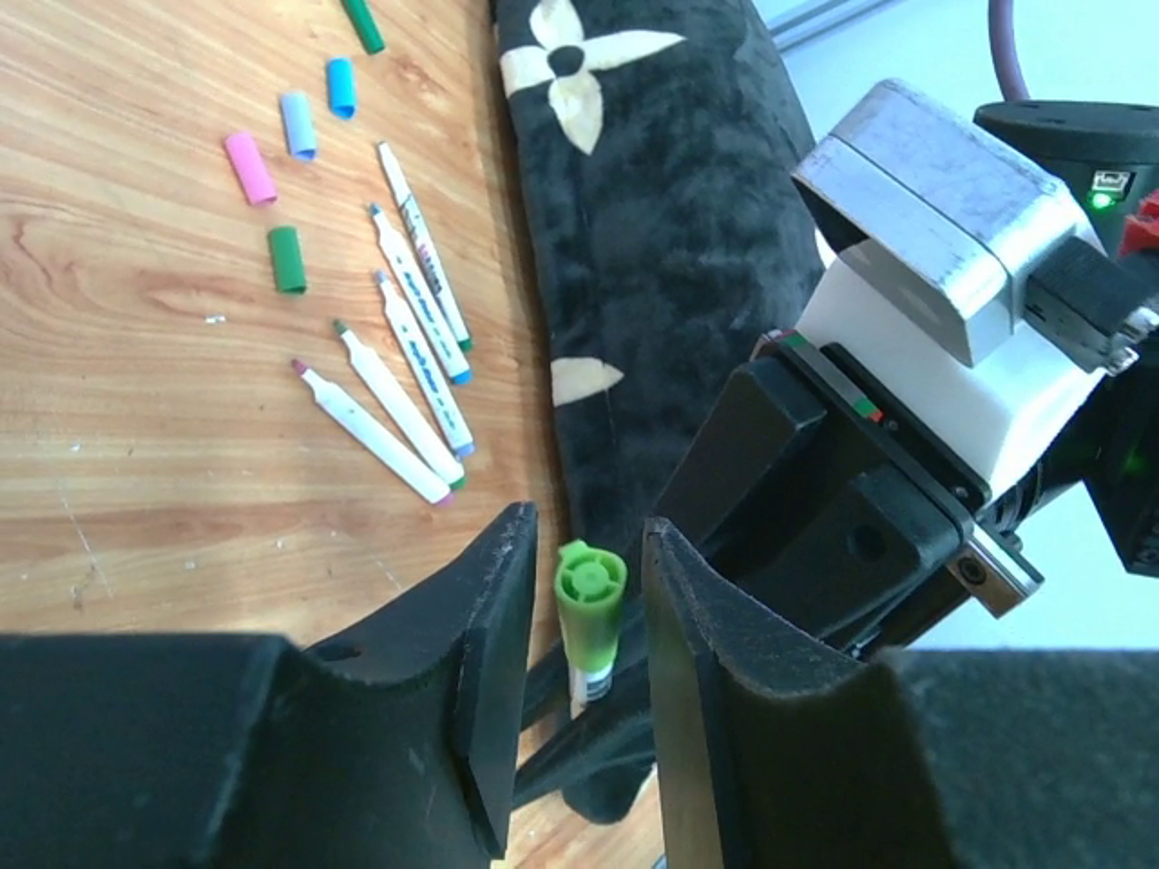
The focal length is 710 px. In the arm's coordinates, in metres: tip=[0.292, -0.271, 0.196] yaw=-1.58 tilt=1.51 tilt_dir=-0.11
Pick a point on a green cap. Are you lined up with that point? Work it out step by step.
Green cap: at (589, 574)
Going straight down, the gripper lands at: (109, 647)
Offset right in the picture ≈ -0.010 m, ignoring height (the point only appears right of the landing spot because of the viewpoint)
Offset up in the picture ≈ -0.015 m, ignoring height (the point only appears above the landing spot because of the viewpoint)
Picture right, in the arm's axes = (cos(yaw), sin(yaw)) = (cos(-1.58), sin(-1.58)) = (-0.009, -1.000)
Picture up, in the arm's axes = (-sin(yaw), cos(yaw)) = (1.000, -0.009)
Move = offset right · picture right + offset up · picture up = -0.010 · (-0.009, -1.000) + (-0.015) · (1.000, -0.009) = (-0.015, 0.010) m
New position = tip + move = (0.292, -0.271) + (-0.015, 0.010) = (0.277, -0.261) m
Length of the move = √((-0.015)² + 0.010²) = 0.018 m
Lined up (within 0.02 m)? 0.018 < 0.02, so yes
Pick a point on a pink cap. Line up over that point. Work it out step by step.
Pink cap: at (243, 152)
Going straight down, the gripper lands at: (109, 647)
Offset right in the picture ≈ -0.033 m, ignoring height (the point only appears right of the landing spot because of the viewpoint)
Offset up in the picture ≈ 0.214 m
Picture right, in the arm's axes = (cos(yaw), sin(yaw)) = (cos(-1.58), sin(-1.58)) = (-0.009, -1.000)
Picture up, in the arm's axes = (-sin(yaw), cos(yaw)) = (1.000, -0.009)
Move = offset right · picture right + offset up · picture up = -0.033 · (-0.009, -1.000) + 0.214 · (1.000, -0.009) = (0.214, 0.031) m
New position = tip + move = (0.292, -0.271) + (0.214, 0.031) = (0.506, -0.240) m
Length of the move = √(0.214² + 0.031²) = 0.216 m
Lined up to begin with (within 0.02 m)? 0.216 ≥ 0.02, so no
